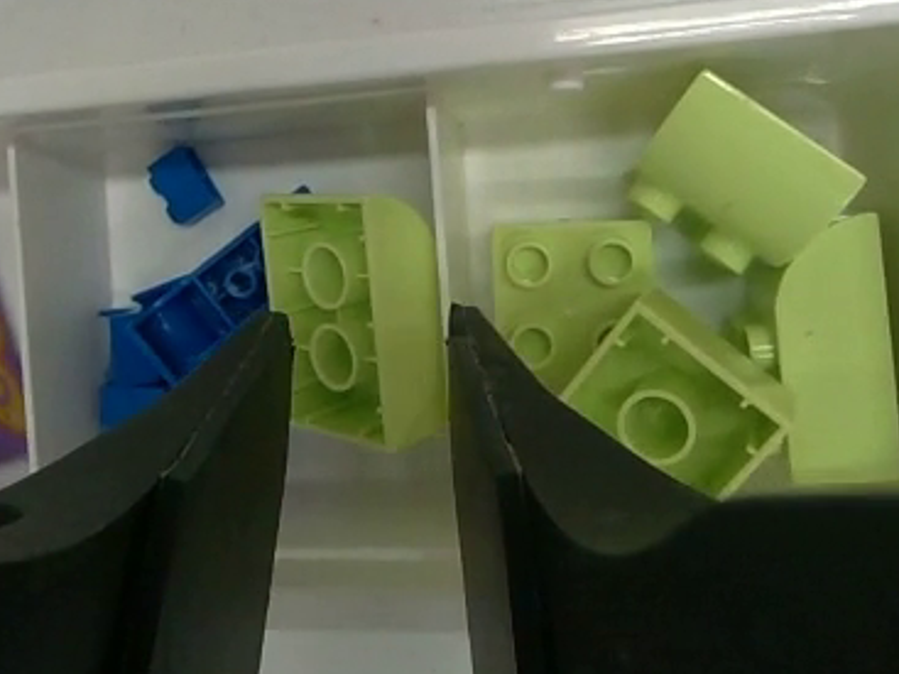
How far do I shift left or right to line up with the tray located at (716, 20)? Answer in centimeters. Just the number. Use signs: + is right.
5.6
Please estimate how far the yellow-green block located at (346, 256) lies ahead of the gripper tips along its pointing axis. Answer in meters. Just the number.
0.023
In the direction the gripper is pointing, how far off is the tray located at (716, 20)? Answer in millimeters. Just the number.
40
